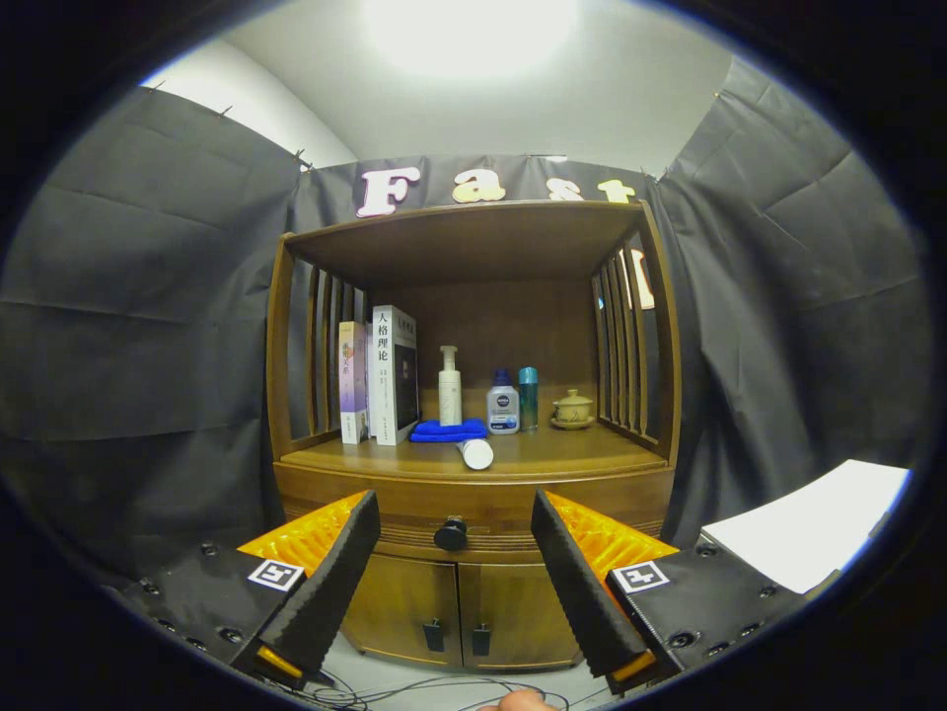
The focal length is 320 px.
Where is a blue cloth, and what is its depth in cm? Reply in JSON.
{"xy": [448, 431], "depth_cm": 64.1}
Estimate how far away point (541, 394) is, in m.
0.795
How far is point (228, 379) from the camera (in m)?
0.837
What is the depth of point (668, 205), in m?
1.300
